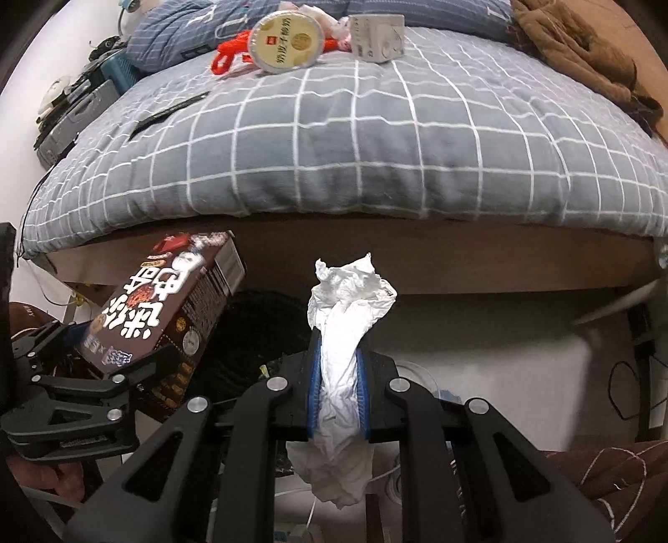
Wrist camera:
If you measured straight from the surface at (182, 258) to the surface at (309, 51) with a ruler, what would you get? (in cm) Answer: 26.0 centimeters.
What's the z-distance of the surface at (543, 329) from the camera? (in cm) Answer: 53.1 centimeters.
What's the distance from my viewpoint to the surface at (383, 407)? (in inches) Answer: 2.7 inches.
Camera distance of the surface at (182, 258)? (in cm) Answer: 17.3 centimeters.
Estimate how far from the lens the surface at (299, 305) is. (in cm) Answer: 37.3 centimeters.
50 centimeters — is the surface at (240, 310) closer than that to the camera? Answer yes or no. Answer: Yes.
